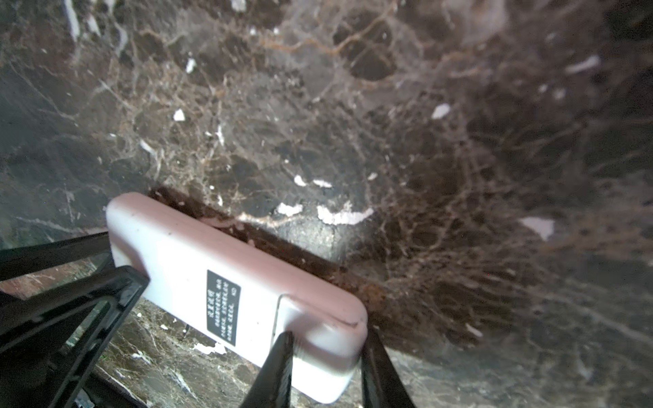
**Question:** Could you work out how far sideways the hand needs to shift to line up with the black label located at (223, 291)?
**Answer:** Left: 4.1 centimeters

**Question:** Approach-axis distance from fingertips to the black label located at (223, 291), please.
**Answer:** About 1.1 centimeters

